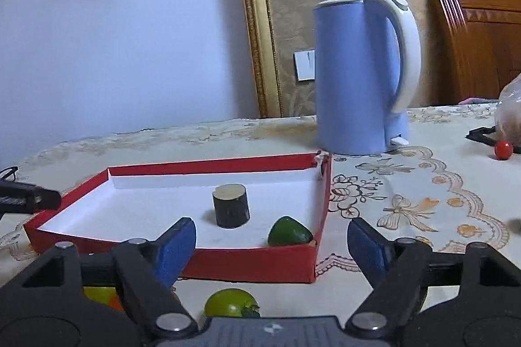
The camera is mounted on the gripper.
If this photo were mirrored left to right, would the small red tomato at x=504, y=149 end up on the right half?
No

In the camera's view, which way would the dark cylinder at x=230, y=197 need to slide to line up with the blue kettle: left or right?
Right

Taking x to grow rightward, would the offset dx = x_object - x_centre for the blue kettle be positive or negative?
Positive

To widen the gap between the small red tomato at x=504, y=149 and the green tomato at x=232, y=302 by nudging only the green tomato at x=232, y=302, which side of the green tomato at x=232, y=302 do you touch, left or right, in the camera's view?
Right

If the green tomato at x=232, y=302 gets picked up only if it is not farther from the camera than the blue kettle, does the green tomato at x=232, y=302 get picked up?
Yes

